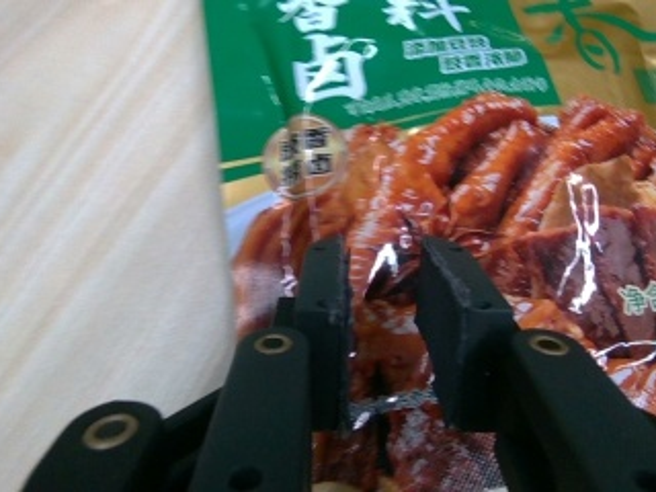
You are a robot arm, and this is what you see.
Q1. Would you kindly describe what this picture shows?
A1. A black two-fingered gripper is positioned over a shiny green and gold food packet, printed with reddish-brown cooked meat and Chinese characters, lying on a pale wood-grain surface.

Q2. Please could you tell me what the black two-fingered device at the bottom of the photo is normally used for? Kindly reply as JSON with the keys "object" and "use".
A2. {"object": "gripper", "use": "grasping and holding objects"}

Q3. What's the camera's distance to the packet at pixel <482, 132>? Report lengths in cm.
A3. 12.7 cm

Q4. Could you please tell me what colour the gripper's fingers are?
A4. The gripper's fingers are black.

